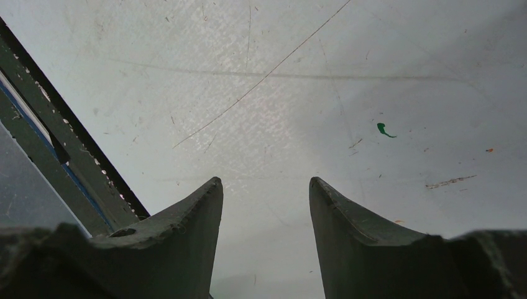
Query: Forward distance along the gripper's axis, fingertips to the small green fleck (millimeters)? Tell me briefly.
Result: Estimated 28 millimetres.
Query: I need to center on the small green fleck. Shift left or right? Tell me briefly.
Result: Right, judging by the image.
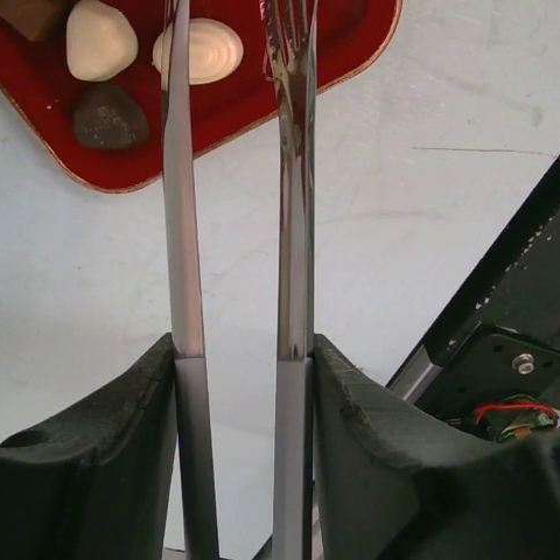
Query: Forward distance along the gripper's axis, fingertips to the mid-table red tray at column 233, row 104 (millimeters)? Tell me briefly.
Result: Estimated 135 millimetres.
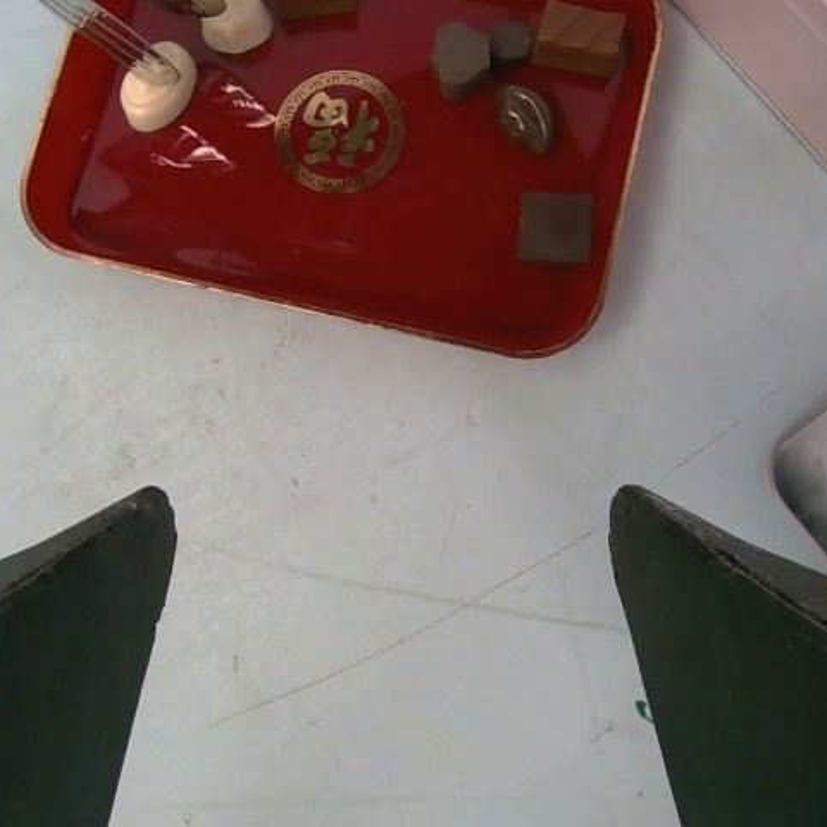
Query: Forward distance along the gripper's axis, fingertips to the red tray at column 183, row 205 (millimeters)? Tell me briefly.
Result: Estimated 191 millimetres.
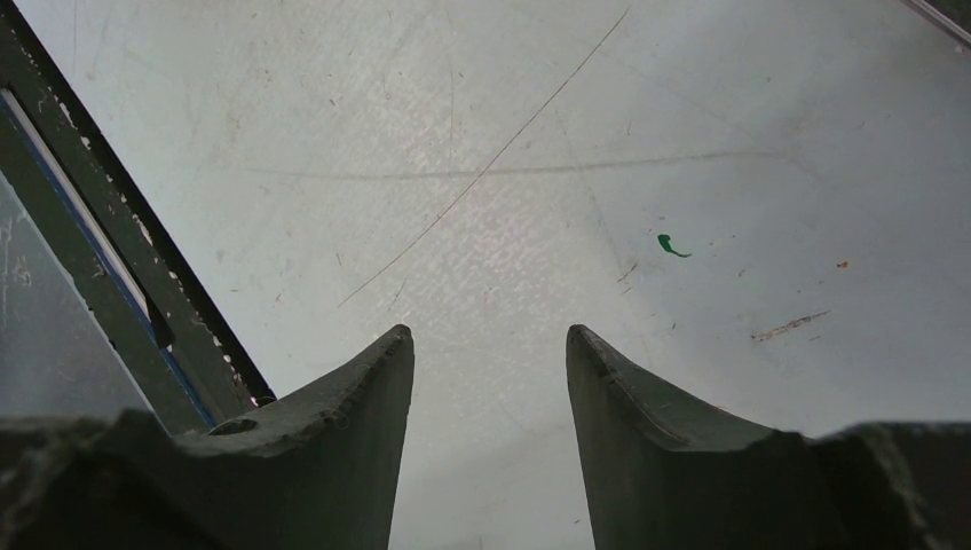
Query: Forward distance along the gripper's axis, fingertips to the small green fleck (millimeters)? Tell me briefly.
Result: Estimated 41 millimetres.
